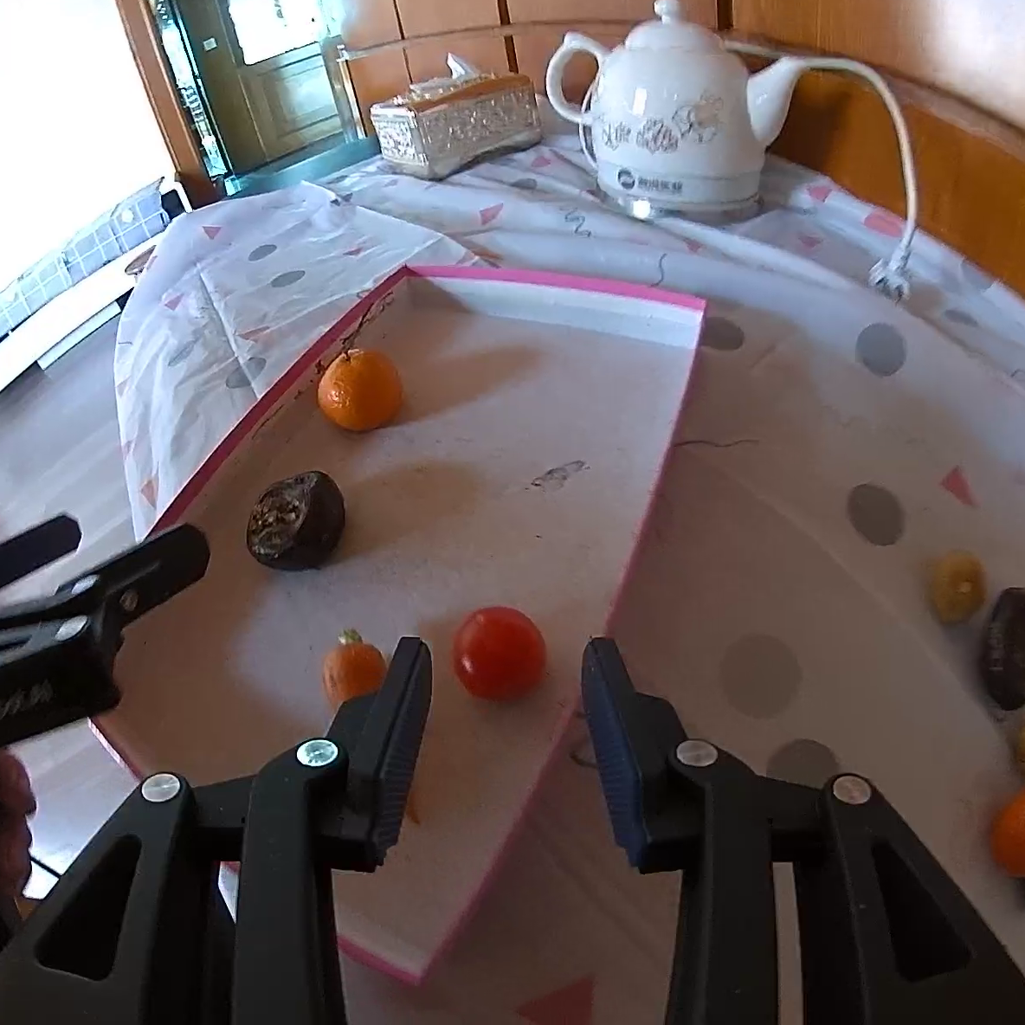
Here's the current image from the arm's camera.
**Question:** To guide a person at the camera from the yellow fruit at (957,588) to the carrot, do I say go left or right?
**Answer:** left

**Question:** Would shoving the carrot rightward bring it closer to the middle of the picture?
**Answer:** yes

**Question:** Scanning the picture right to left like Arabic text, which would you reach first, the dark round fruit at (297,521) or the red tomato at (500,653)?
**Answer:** the red tomato

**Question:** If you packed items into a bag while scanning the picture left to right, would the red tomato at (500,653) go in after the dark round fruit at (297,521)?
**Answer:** yes

